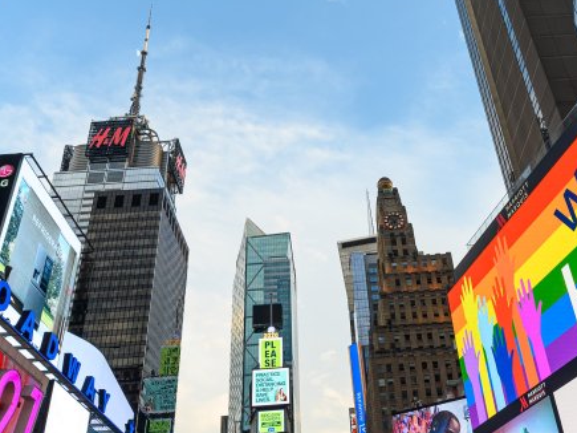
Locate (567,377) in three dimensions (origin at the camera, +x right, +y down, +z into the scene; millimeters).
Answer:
(14090, 8171, 27816)

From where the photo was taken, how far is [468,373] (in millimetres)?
39218

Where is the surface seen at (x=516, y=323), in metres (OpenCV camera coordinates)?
(13.49, 6.37, 32.92)

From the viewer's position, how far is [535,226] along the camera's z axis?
31.1 meters

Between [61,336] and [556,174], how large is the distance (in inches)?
1305

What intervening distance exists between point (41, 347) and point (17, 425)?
4491 millimetres

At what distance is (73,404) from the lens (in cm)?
3930

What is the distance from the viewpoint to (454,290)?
140 feet

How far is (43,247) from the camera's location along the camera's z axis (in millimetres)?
39439

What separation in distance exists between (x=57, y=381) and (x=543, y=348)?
95.1 feet

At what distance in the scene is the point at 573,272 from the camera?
27.6m

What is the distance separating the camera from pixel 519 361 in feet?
107

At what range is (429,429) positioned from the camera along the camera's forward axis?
50785 millimetres

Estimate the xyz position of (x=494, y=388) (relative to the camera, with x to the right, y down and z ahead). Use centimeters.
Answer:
(1313, 1095, 3532)

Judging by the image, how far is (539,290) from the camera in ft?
100
